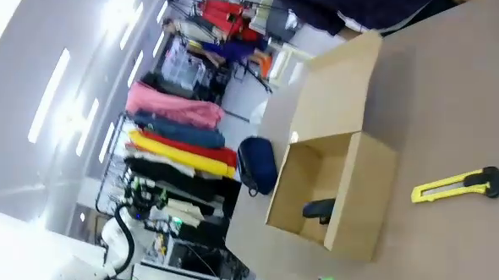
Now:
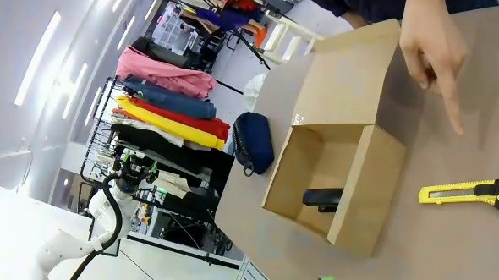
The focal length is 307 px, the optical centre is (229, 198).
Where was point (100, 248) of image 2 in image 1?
[113, 273]
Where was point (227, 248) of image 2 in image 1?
[243, 275]
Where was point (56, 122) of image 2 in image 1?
[70, 157]
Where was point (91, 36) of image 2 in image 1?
[101, 73]
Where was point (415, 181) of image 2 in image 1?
[408, 182]
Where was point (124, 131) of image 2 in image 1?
[137, 164]
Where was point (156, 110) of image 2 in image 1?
[167, 141]
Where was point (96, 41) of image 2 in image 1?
[106, 78]
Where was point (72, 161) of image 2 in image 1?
[87, 196]
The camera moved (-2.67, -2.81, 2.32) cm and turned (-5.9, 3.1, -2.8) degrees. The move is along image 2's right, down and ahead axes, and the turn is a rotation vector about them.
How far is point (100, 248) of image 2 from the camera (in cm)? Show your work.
Match in image 1: (113, 273)
Lens distortion: too large to triangulate
Depth by eye ≈ 94.3 cm
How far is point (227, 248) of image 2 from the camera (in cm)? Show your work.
Match in image 1: (243, 275)
Lens distortion: small
With the camera's turn undone = (243, 275) rotated by (5.9, -3.1, 2.8) degrees = (223, 242)
Shift in y = 242 - 248 = -6 px, too small to triangulate
Depth by eye ≈ 319.7 cm
